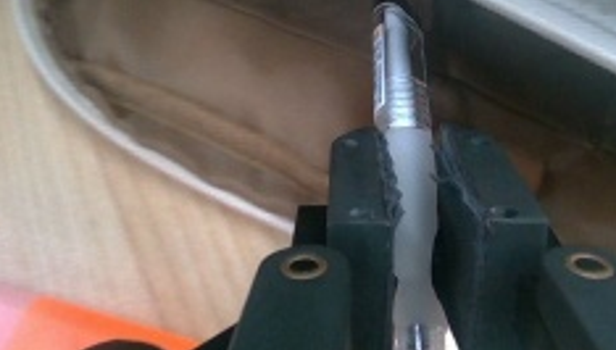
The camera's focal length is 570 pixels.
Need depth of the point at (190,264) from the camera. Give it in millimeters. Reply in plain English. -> The depth of the point at (190,264) is 140 mm.
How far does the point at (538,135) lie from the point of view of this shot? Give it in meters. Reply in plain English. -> Seen from the camera, the point at (538,135) lies at a depth of 0.132 m.
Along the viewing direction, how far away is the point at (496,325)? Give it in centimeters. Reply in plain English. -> The distance from the camera to the point at (496,325) is 7.5 cm.
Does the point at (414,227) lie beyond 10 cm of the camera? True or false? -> false
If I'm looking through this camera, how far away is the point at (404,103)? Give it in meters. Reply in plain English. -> From the lens, the point at (404,103) is about 0.094 m away.
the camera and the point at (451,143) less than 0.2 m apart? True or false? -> true
